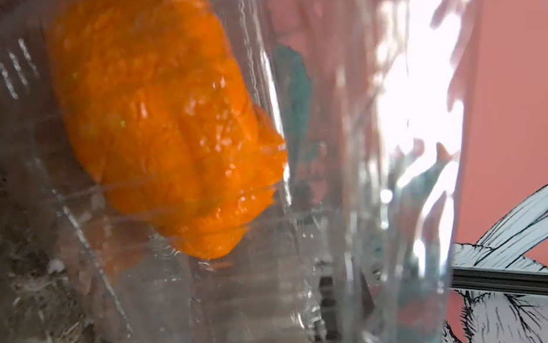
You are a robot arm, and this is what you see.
closer to camera: point (0,122) or point (497,328)?
a) point (497,328) b) point (0,122)

b

Estimate depth: point (486,26).
a) 30.5 centimeters b) 17.4 centimeters c) 53.5 centimeters

c

Next: depth of point (494,261) minus depth of point (543,44).
a) 20.3 centimeters b) 32.3 centimeters

b

If I'm looking through this camera, how far away is point (501,182)?
a) 128.9 centimeters b) 71.7 centimeters c) 39.9 centimeters

b

